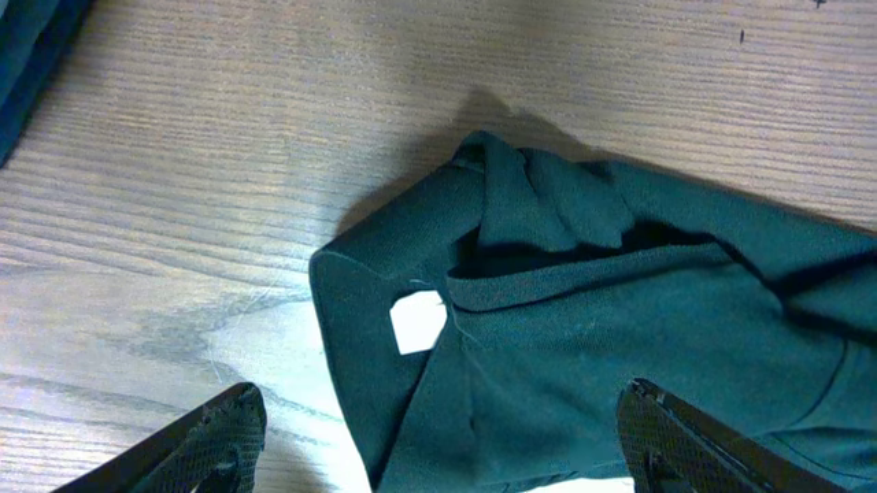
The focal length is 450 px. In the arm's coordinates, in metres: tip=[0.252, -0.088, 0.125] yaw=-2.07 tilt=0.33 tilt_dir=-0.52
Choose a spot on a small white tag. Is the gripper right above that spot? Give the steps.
Small white tag: pixel (417, 322)
Spot straight below the gripper: (438, 282)
Offset right in the image ≈ -0.011 m
Offset up in the image ≈ -0.022 m
Image right, in the arm's axes = (cos(yaw), sin(yaw)) = (cos(-2.07), sin(-2.07)) = (-0.479, -0.878)
Image up, in the arm's axes = (-sin(yaw), cos(yaw)) = (0.878, -0.479)
Move = offset right · image right + offset up · image up = -0.011 · (-0.479, -0.878) + (-0.022) · (0.878, -0.479) = (-0.014, 0.020) m
New position = tip + move = (0.252, -0.088) + (-0.014, 0.020) = (0.238, -0.068) m
Distance to move = √((-0.014)² + 0.020²) = 0.024 m
Lined up (within 0.02 m)? 0.024 ≥ 0.02, so no
